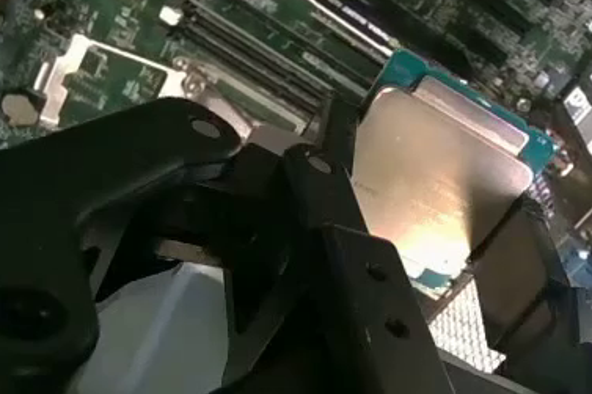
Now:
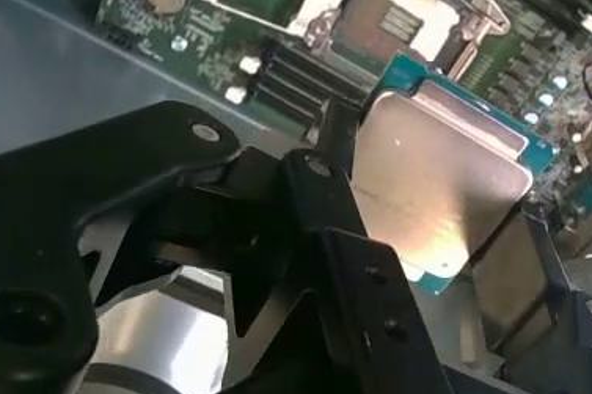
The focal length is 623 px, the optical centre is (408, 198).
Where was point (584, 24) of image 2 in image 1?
hidden
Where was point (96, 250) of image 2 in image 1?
on the gripper
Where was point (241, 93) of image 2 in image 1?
hidden
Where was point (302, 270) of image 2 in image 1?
on the gripper
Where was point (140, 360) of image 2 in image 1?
out of view
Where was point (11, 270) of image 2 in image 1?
on the gripper
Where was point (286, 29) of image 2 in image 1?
hidden
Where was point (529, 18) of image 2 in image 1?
hidden
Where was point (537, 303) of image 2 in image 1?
on the gripper
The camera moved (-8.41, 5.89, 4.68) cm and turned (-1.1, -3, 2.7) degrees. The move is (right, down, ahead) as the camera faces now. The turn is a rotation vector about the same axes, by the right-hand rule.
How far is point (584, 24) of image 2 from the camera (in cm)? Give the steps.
Same point in image 1: hidden, so can't triangulate
Depth by eye ≈ 31.6 cm
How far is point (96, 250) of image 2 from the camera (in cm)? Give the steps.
Same point in image 1: it moves with the camera, so can't triangulate
Depth by eye ≈ 8.3 cm
